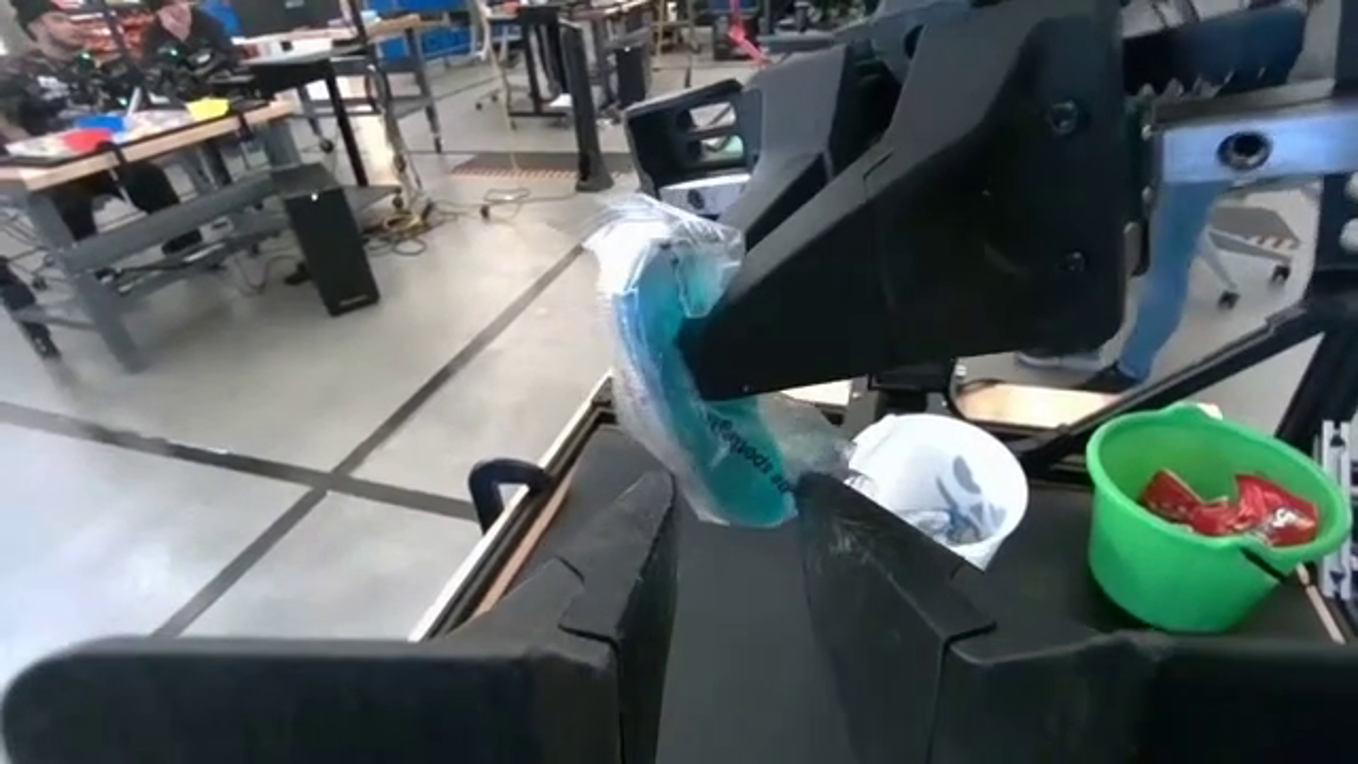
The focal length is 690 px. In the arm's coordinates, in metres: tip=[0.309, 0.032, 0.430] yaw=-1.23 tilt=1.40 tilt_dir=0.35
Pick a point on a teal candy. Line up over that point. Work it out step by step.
Teal candy: at (718, 431)
Spot straight below the gripper: (746, 507)
Offset right in the image ~ -0.003 m
Offset up in the image ~ 0.003 m
Image right, in the arm's axes = (cos(yaw), sin(yaw)) = (cos(-1.23), sin(-1.23)) = (0.334, -0.942)
Image up, in the arm's axes = (-sin(yaw), cos(yaw)) = (0.942, 0.334)
Move = offset right * image right + offset up * image up = -0.003 * (0.334, -0.942) + 0.003 * (0.942, 0.334) = (0.002, 0.004) m
Target = tip + move = (0.309, 0.032) + (0.002, 0.004) = (0.311, 0.036) m
Length of the move = sqrt(0.002**2 + 0.004**2) = 0.004 m
Already lined up (within 0.02 m)? 0.004 < 0.02, so yes
